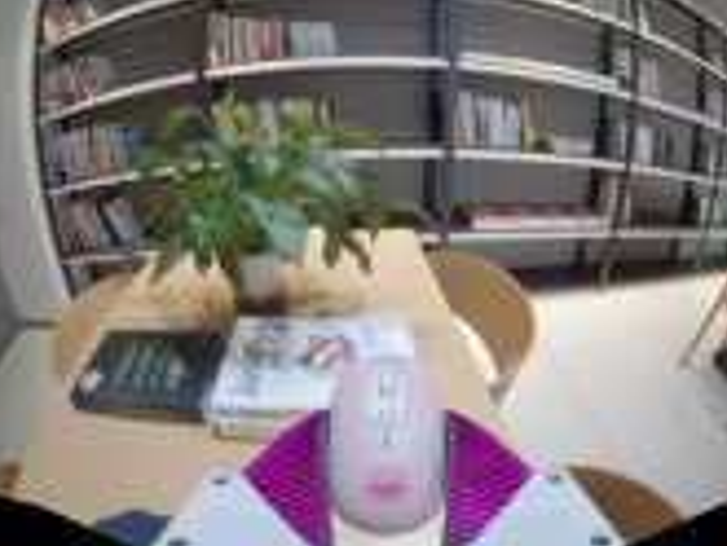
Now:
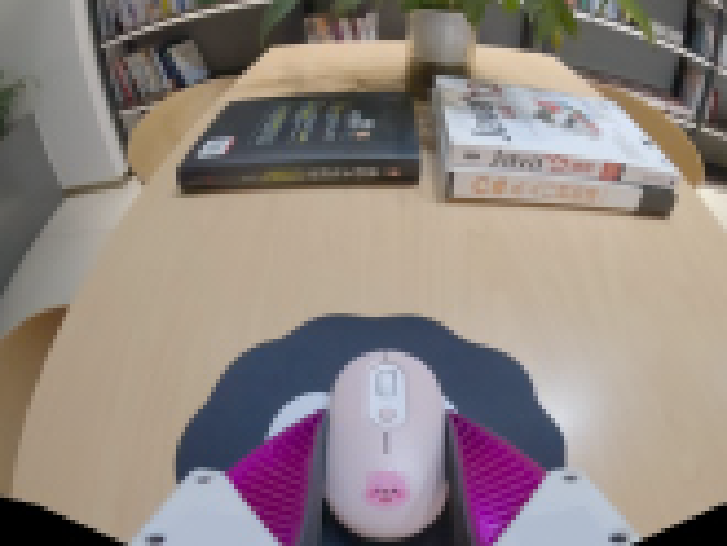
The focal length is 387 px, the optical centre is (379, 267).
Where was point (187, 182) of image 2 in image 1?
[77, 402]
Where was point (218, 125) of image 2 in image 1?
[96, 357]
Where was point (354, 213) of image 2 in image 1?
[161, 444]
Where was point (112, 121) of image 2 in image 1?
[59, 266]
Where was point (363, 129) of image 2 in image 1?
[174, 378]
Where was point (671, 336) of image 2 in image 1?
out of view
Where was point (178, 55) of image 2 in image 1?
[113, 211]
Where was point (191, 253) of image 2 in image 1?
[78, 456]
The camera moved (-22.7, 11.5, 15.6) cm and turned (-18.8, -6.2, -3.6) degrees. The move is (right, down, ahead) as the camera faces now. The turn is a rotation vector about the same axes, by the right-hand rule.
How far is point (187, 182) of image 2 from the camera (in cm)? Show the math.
In image 1: (77, 402)
Lens distortion: too large to triangulate
Estimated depth: about 35.4 cm
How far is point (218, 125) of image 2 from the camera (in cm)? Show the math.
In image 1: (96, 357)
Lens distortion: too large to triangulate
Estimated depth: about 41.5 cm
